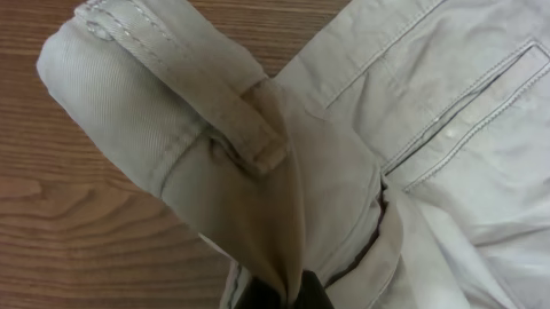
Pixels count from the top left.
**Question:** How far does the spot at (434, 197) lie from the point of view of this shot? Round it.
**Answer:** 25 cm

**Question:** What's the distance from my viewpoint to the spot at (275, 22)? Round it.
**Answer:** 25 cm

**Question:** How far do you reckon the spot at (425, 203) is from the spot at (9, 229)? Round it.
**Answer:** 30 cm

**Question:** Could you work out the distance between the spot at (434, 197) and the spot at (461, 210)? Round it.
**Answer:** 2 cm

**Question:** Checking: how far is the spot at (425, 203) from my camera right now? Round it.
**Answer:** 25 cm

**Question:** how far is the spot at (463, 263) from the spot at (275, 22) in real life
Round it.
**Answer:** 21 cm

**Question:** Are the camera and the spot at (463, 263) separated by more than 20 cm? Yes or no?
**Answer:** yes

